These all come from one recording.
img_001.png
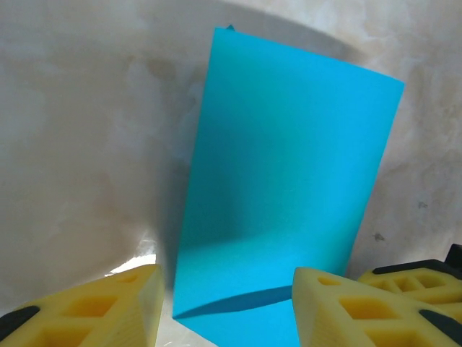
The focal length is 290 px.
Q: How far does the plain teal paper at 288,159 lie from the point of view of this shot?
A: around 4.4 in
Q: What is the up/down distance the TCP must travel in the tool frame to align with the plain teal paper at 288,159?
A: 1.1 in up
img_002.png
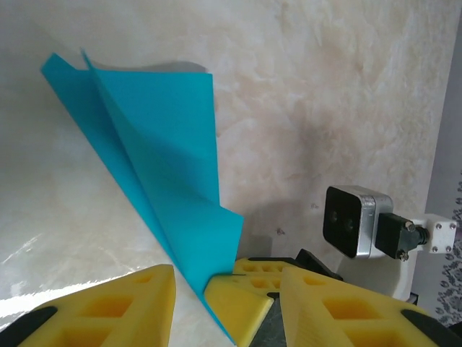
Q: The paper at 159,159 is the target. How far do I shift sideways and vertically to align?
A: 1.4 in to the left, 0.6 in up
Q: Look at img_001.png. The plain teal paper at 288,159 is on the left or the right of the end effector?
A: right
